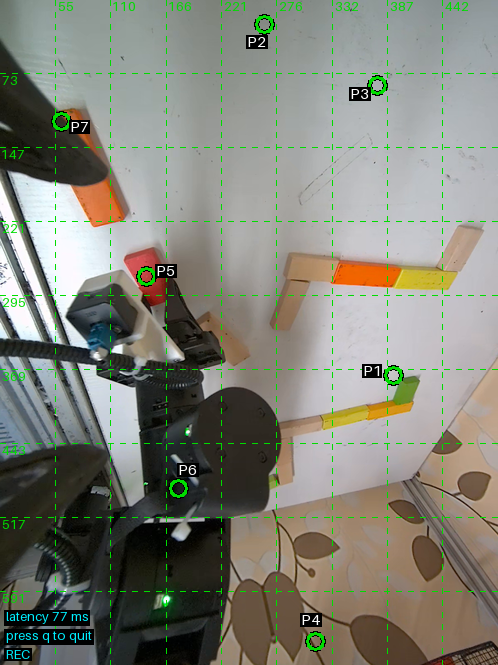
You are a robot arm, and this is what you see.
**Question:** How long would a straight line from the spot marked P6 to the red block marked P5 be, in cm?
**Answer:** Approx. 20.6 centimetres.

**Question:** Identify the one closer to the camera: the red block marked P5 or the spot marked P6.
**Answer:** The spot marked P6.

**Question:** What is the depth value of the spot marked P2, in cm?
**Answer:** Approx. 20.5 centimetres.

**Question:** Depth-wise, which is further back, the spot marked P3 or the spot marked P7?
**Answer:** The spot marked P3.

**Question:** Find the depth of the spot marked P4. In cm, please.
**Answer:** Approx. 61.0 centimetres.

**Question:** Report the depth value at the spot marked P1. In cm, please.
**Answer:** Approx. 51.5 centimetres.

